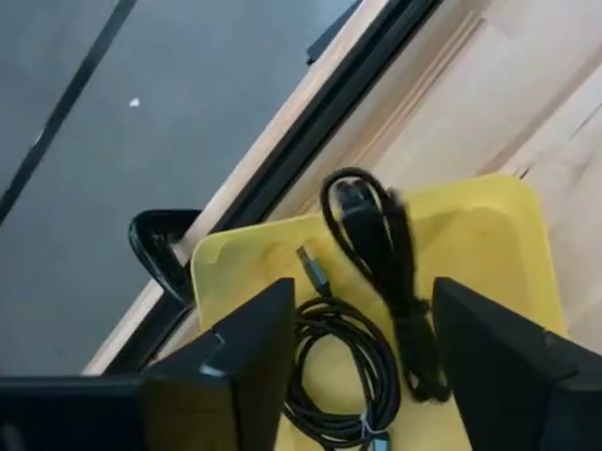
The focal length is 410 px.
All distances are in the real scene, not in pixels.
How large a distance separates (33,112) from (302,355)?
1.69 metres

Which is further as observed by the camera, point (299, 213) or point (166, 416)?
point (299, 213)

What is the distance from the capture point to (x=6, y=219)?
5.461 ft

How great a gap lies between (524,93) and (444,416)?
0.658 feet

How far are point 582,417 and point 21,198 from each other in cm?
193.0

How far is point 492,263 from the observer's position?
232mm

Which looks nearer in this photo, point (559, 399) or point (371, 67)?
point (559, 399)

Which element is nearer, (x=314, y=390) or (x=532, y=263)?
(x=532, y=263)

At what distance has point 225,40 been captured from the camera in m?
1.27

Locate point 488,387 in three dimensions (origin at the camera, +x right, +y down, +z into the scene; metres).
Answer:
(0.035, 0.031, 0.073)

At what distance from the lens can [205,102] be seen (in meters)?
1.29

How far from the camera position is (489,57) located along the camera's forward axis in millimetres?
234

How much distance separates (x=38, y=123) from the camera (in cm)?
155.2

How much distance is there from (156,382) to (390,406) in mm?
240

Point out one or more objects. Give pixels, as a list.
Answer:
- coiled black cable [369,271]

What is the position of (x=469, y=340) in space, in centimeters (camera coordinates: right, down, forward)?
(3.4, 2.3, 8.0)

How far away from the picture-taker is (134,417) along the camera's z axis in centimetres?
3.6

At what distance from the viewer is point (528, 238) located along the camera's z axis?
224 mm
